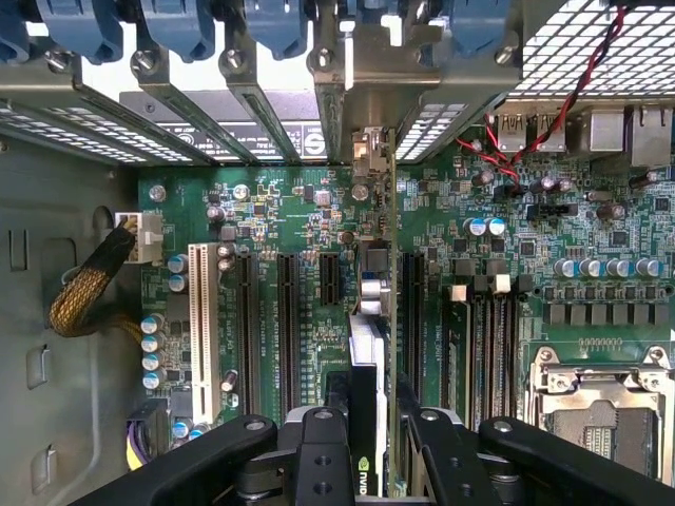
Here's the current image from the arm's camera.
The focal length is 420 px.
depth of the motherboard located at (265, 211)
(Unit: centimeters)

20.3

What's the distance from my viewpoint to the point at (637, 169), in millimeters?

184

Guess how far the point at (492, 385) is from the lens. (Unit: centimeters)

20.6

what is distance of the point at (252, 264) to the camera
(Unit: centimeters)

19.9

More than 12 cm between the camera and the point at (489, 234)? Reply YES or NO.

YES.

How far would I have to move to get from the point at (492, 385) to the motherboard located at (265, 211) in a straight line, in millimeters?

141

